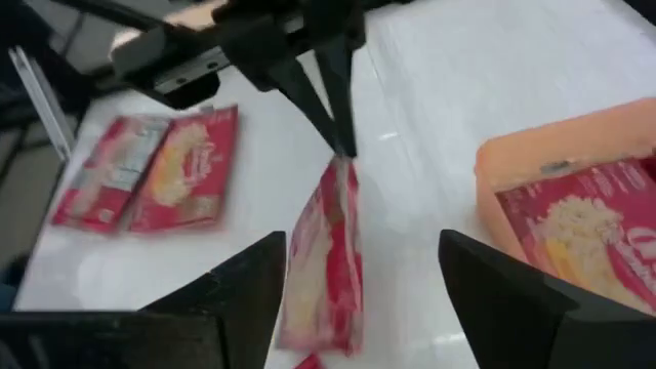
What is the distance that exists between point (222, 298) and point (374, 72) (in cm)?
37.6

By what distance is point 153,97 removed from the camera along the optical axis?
0.638 ft

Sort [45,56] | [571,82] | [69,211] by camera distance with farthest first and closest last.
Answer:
1. [45,56]
2. [69,211]
3. [571,82]

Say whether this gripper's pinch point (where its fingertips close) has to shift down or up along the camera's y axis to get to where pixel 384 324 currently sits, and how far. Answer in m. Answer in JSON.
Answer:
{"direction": "down", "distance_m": 0.090}

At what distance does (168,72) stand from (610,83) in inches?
15.12

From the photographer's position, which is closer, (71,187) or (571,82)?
(571,82)

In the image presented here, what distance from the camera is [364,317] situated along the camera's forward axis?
26.4 centimetres

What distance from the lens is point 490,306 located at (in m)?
0.077

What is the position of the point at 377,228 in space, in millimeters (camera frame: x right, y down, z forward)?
(44, 38, 299)

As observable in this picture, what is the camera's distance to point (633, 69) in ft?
1.034

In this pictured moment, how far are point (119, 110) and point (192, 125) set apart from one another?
0.163 meters

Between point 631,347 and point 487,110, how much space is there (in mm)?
326

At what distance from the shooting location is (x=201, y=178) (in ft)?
1.169

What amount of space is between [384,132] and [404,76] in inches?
3.25

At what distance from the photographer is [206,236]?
1.102 ft

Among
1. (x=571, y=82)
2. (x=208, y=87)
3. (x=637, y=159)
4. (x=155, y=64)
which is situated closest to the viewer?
(x=155, y=64)

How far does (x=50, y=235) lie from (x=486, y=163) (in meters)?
0.467

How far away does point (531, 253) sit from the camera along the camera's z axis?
24.2 cm

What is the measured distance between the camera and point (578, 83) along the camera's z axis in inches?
12.71

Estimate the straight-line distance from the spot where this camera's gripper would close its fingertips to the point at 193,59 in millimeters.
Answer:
146

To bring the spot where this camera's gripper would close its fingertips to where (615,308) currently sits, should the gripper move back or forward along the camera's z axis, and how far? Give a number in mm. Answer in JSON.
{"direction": "back", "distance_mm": 51}

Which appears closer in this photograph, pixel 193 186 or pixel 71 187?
pixel 193 186

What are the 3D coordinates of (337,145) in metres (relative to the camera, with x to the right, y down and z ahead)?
(0.004, -0.021, 0.171)

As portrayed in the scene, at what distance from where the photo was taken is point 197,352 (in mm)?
50

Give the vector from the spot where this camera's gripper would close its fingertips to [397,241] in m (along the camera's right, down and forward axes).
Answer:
(0.049, 0.030, 0.180)

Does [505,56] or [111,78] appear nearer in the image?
[505,56]

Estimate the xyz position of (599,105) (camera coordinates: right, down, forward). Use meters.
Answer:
(0.253, -0.076, 0.307)
